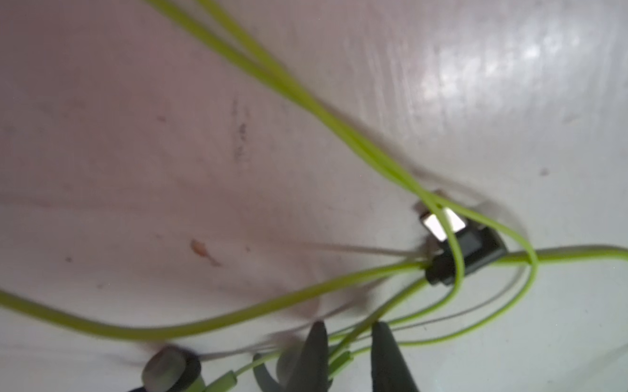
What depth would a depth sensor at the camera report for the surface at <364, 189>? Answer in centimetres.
Depth: 6.8 centimeters.

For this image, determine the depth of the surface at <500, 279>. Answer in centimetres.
About 9.1 centimeters from the camera.

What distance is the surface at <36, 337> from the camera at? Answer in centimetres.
It's 11.1 centimeters away.

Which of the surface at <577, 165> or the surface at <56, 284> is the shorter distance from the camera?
The surface at <577, 165> is closest.

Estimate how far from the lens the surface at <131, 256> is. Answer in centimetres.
Maybe 8.4 centimeters.

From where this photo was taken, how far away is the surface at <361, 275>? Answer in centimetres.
8.8 centimeters.

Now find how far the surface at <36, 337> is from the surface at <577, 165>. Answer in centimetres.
They're about 15.5 centimeters apart.

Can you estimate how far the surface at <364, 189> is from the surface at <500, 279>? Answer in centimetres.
I'd say 5.6 centimeters.

